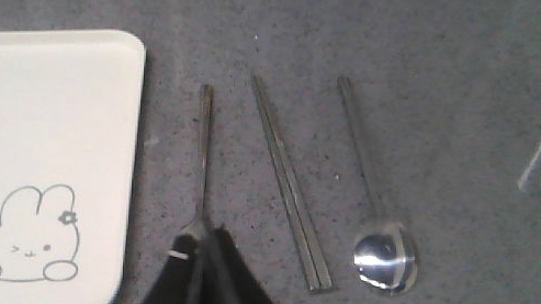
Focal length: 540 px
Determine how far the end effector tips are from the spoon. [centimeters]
26.6 centimeters
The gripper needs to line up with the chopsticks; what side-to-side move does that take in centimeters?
Right: 5.9 centimeters
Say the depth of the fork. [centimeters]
38.7 centimeters
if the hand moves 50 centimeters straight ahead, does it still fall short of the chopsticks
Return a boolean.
False
